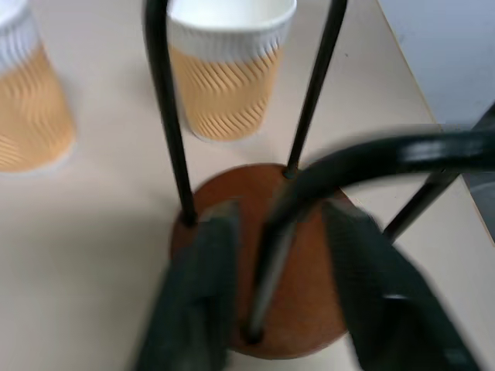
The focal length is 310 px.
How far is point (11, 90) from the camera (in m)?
0.145
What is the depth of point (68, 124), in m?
0.189
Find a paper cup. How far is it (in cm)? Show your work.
Location: (36, 131)
Endpoints: (36, 28), (36, 168)
Apparent size = 168 - 28 = 140 px
Actual size: about 8.1 cm
Depth = focal length * actual size / apparent size = 310 * 8.1 / 140 = 17.9 cm
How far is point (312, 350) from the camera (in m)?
0.129
